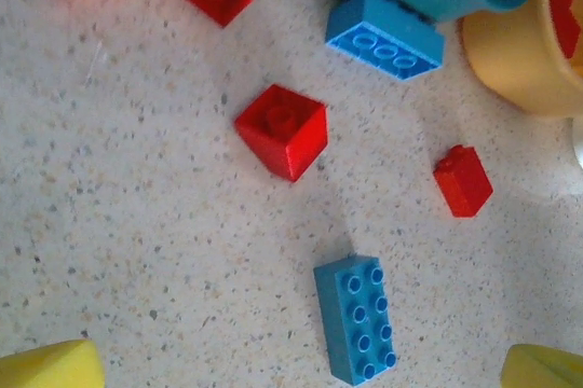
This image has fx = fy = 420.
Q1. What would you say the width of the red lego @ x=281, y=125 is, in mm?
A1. 41 millimeters.

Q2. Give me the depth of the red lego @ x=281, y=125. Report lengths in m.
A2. 0.197 meters.

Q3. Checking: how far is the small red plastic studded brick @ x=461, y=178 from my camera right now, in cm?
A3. 27.7 centimeters.

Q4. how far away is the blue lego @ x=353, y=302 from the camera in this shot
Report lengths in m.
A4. 0.221 meters.

